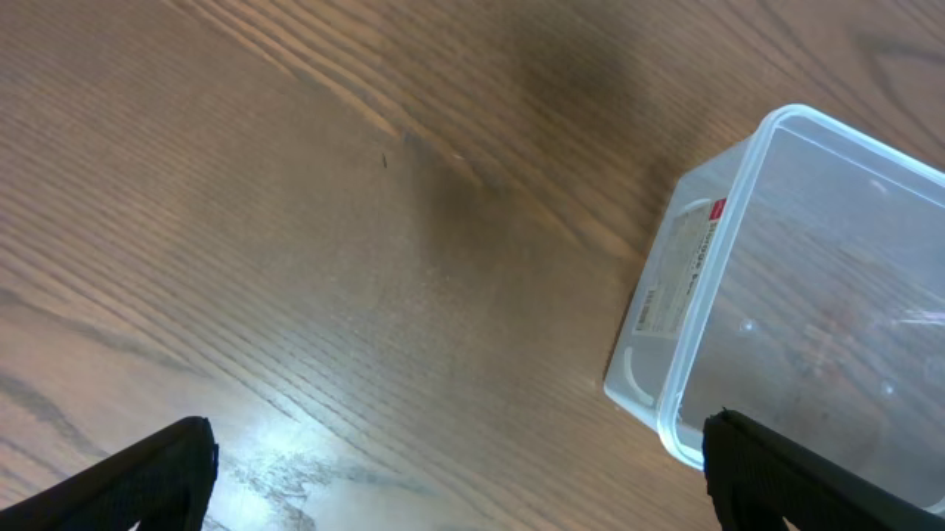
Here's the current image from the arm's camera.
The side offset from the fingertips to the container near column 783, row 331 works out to 8.6 in right.
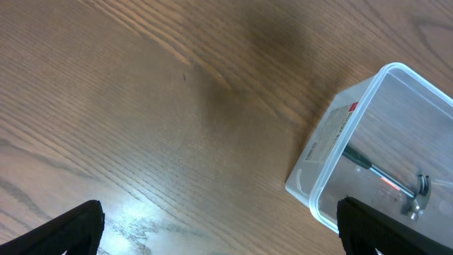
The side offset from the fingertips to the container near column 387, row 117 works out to 9.5 in right.
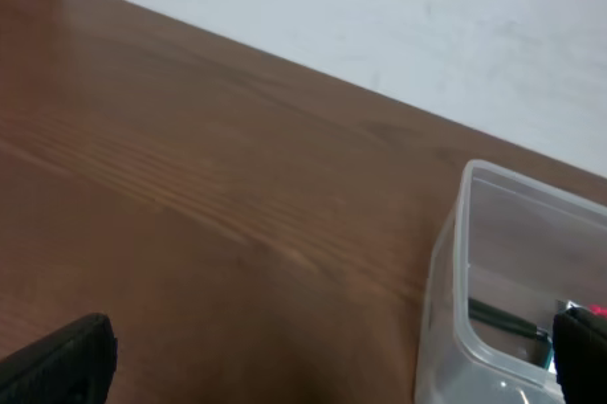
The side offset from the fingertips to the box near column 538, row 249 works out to 7.0 in right.
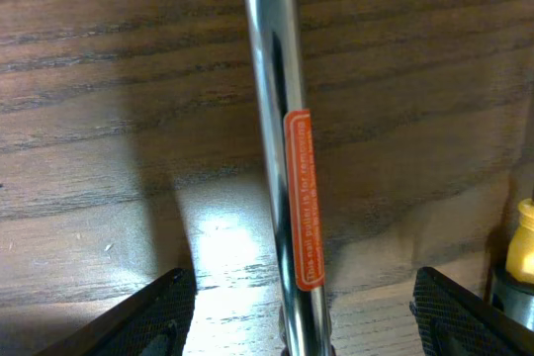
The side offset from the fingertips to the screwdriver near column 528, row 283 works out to 2.7 in right.
